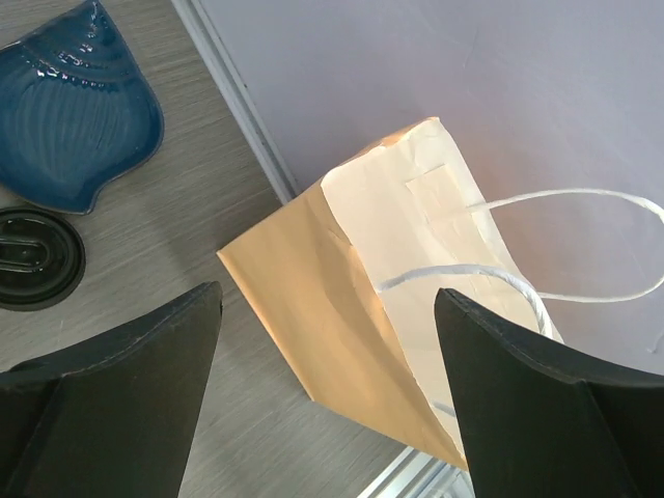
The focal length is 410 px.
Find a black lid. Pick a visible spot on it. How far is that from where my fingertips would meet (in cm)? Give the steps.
Where the fingertips would meet: at (326, 297), depth ≈ 14.9 cm
Black lid: at (43, 251), depth ≈ 34.8 cm
Forward = object depth − fingertip depth = 34.8 − 14.9 = 19.9 cm
Right of the fingertips ≈ -24.9 cm
Down from the fingertips ≈ -1.5 cm
Straight-line distance = √(forward² + right² + down²) = √(19.9² + (-24.9)² + (-1.5)²) = 31.9 cm
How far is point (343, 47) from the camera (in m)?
0.346
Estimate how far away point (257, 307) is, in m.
0.462
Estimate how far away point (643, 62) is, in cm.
19.9
